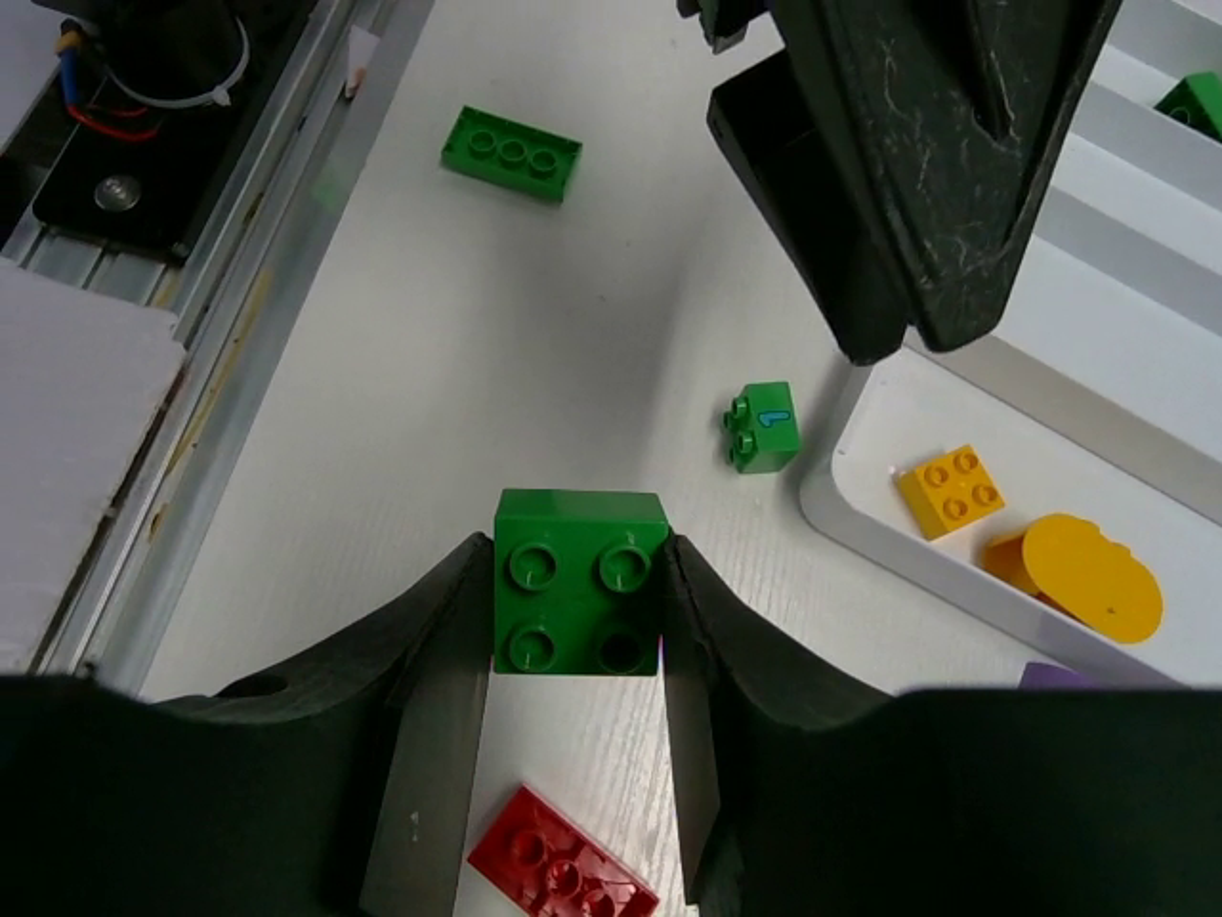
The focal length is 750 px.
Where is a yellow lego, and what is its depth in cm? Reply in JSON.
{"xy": [951, 490], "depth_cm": 32.5}
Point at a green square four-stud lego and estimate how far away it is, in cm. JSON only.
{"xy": [579, 608], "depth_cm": 13.8}
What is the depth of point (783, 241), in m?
0.178
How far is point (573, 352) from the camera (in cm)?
35.2
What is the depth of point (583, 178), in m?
0.383
